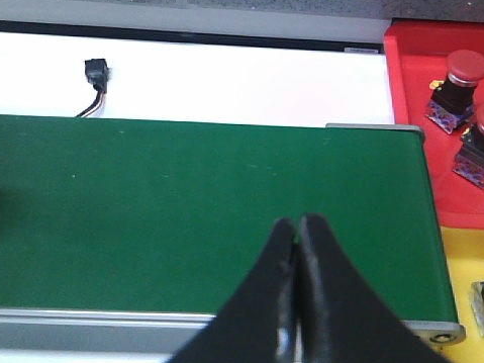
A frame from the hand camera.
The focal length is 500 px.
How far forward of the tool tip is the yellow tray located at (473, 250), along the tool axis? 23.2cm forward.
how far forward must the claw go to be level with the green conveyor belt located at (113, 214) About 19.1cm along the axis.
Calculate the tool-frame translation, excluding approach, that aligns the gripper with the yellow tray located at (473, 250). The alignment correction needed for the yellow tray located at (473, 250) in the gripper's frame is 13.3cm right and 16.0cm down.
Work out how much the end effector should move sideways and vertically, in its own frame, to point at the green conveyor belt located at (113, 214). It's 12.6cm left and 10.5cm down in the gripper's frame.
